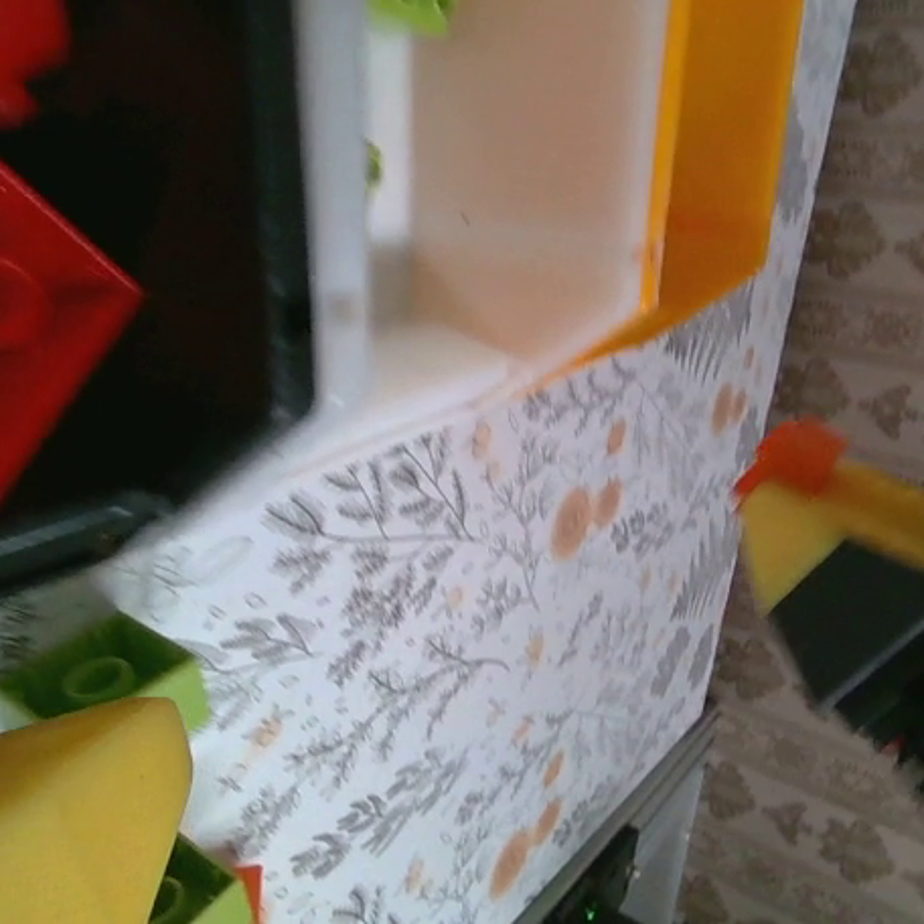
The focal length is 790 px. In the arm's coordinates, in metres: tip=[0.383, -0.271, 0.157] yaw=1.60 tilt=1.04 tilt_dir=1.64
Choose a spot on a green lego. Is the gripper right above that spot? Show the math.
Green lego: pixel (118, 659)
Where the gripper would land: (98, 531)
Offset right in the picture ≈ 0.011 m
Offset up in the picture ≈ -0.048 m
Picture right, in the arm's axes = (cos(yaw), sin(yaw)) = (cos(1.60), sin(1.60)) = (-0.029, 1.000)
Picture up, in the arm's axes = (-sin(yaw), cos(yaw)) = (-1.000, -0.029)
Move = offset right * picture right + offset up * picture up = 0.011 * (-0.029, 1.000) + (-0.048) * (-1.000, -0.029) = (0.048, 0.012) m
Goal = tip + move = (0.383, -0.271) + (0.048, 0.012) = (0.431, -0.259) m
Length of the move = sqrt(0.048^2 + 0.012^2) = 0.049 m
Lined up (within 0.02 m)? 0.049 >= 0.02, so no
